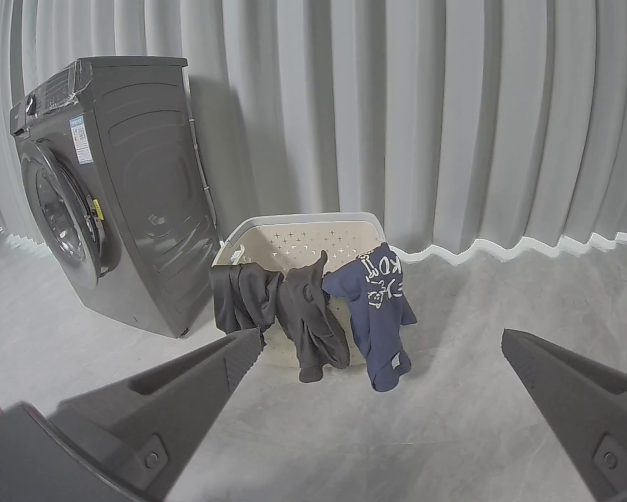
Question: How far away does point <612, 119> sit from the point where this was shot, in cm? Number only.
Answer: 49.8

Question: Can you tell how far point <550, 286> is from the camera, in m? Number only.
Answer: 0.736

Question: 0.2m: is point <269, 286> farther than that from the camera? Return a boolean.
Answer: true

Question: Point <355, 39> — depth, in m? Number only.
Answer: 0.628

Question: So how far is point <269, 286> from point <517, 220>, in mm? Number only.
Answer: 960

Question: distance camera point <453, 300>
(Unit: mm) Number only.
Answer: 820

